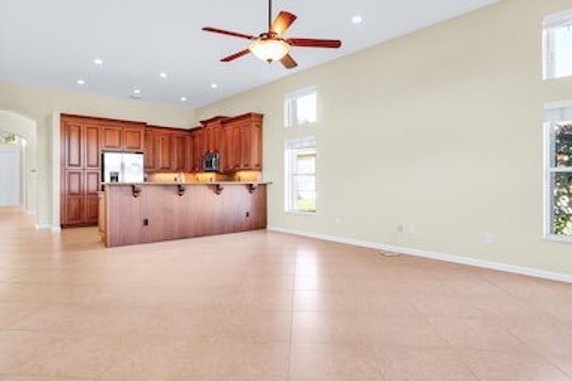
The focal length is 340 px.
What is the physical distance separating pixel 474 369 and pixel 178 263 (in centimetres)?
347

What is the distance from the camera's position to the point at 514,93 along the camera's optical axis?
4.07m

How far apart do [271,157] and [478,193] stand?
13.7 feet

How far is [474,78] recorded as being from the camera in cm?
438

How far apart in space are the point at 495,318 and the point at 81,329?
3.17m

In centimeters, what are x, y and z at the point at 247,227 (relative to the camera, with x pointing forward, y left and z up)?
(735, 87, -79)

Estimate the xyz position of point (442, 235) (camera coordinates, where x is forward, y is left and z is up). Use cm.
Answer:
(474, -211, -59)

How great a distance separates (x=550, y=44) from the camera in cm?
388

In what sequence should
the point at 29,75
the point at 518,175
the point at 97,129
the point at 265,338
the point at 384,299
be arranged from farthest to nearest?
1. the point at 97,129
2. the point at 29,75
3. the point at 518,175
4. the point at 384,299
5. the point at 265,338

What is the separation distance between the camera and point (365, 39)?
5.19 metres

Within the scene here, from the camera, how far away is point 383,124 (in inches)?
212

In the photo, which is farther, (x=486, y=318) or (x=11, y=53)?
(x=11, y=53)

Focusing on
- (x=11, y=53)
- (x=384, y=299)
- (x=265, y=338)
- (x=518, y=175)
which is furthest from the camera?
(x=11, y=53)

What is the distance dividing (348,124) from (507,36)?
97.3 inches

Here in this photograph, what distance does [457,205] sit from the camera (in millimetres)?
4585

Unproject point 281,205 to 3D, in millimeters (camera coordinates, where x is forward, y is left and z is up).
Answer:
(7211, 125, -296)

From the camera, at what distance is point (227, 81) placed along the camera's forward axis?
7.21 meters

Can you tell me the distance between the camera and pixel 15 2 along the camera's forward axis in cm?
382

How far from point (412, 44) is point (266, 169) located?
3.86 metres

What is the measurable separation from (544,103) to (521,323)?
252 centimetres

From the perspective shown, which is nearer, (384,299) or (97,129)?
(384,299)

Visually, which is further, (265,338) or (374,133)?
(374,133)

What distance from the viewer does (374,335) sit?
97.8 inches
